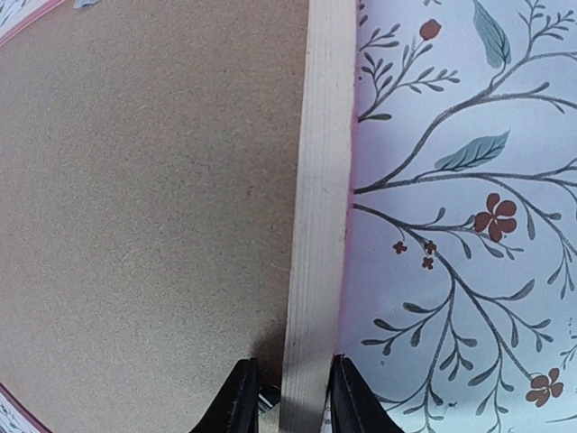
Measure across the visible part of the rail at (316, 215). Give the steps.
Real size ~ 1.6 cm
Opposite edges: (294, 214), (346, 218)
Apparent size = sqrt((346 - 294)**2 + (218 - 214)**2) = 52 px
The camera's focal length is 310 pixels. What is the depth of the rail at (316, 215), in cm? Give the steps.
Distance = focal length * real size / apparent size = 310 * 1.6 / 52 = 9.5 cm
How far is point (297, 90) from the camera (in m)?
0.095
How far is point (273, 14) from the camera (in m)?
0.094
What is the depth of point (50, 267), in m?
0.128
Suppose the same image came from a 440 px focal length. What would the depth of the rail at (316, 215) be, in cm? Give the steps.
Distance = focal length * real size / apparent size = 440 * 1.6 / 52 = 13.5 cm
